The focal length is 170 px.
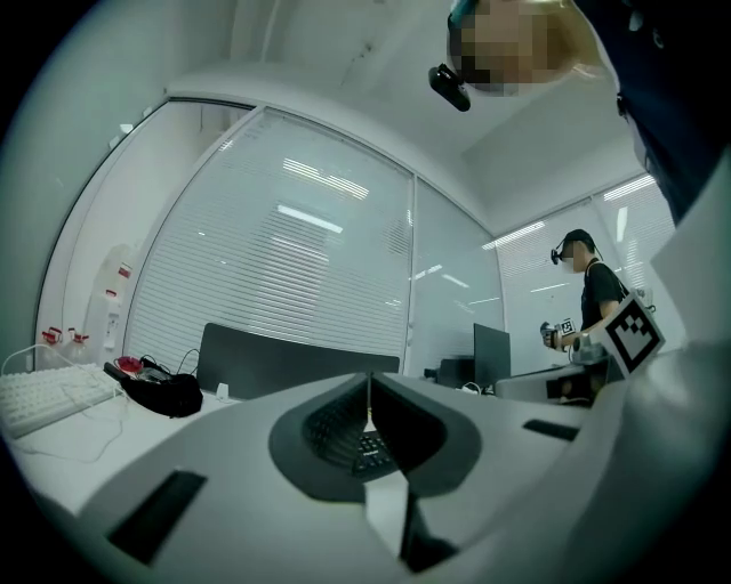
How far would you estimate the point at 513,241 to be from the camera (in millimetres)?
1539

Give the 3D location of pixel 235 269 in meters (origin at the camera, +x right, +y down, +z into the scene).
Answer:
(-0.520, -0.082, 0.576)

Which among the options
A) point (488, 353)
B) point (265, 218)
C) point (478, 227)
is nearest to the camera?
point (265, 218)

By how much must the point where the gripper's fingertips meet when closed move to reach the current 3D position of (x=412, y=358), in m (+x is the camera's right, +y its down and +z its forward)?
(0.225, 0.307, 0.747)

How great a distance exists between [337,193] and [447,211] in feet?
3.253

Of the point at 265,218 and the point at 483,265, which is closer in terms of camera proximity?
the point at 265,218

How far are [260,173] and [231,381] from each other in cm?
94.1

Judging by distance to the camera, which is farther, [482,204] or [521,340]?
[482,204]

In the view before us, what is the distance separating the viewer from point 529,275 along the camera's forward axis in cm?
135.9

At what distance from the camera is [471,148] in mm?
1993

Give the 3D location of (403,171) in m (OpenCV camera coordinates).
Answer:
(0.287, -0.974, 1.230)

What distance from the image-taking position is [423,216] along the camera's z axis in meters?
1.165

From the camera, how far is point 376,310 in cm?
83.2

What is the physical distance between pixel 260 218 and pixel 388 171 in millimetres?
996

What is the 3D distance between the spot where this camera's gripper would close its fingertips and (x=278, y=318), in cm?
62.5

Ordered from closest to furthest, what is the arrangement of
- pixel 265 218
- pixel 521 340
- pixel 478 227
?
pixel 265 218 < pixel 521 340 < pixel 478 227

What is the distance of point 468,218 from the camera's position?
1.533 m

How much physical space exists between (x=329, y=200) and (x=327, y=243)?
10.65 inches

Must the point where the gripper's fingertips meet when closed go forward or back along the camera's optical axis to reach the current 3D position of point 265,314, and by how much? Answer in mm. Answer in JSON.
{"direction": "forward", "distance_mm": 490}

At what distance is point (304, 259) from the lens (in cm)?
72.4

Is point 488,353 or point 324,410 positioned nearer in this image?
point 324,410

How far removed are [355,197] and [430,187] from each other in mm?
794

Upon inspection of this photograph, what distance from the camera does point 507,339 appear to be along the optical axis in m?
1.112

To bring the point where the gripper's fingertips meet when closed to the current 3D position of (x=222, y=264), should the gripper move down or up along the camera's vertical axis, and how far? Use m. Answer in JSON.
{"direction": "up", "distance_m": 0.158}

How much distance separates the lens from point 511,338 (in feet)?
4.517

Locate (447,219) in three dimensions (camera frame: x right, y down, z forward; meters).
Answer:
(0.660, -0.599, 1.317)

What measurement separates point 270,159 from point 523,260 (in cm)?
230.3
